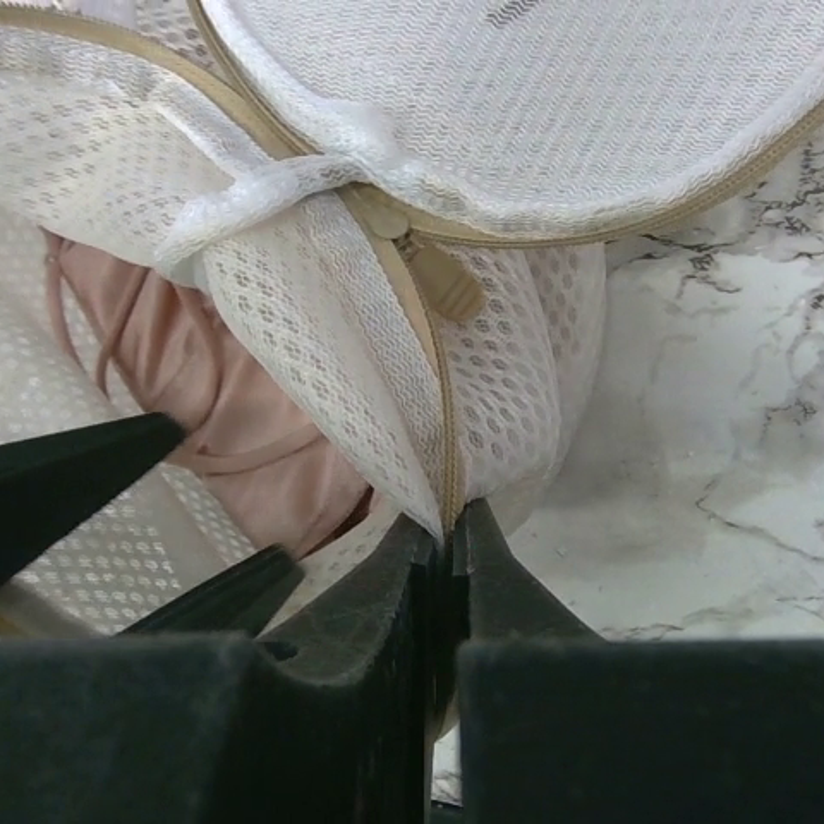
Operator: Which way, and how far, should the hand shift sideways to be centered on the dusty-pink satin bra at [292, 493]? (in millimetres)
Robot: 43 millimetres to the left
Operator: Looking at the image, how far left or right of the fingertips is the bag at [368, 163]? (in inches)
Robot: 0.5 inches to the left
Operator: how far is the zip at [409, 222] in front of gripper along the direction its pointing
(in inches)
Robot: 1.5 inches
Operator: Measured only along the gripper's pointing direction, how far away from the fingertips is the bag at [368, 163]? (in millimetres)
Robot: 43 millimetres
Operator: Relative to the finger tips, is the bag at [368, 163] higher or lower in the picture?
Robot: higher
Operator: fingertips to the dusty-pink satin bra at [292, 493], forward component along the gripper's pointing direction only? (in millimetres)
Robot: 28 millimetres
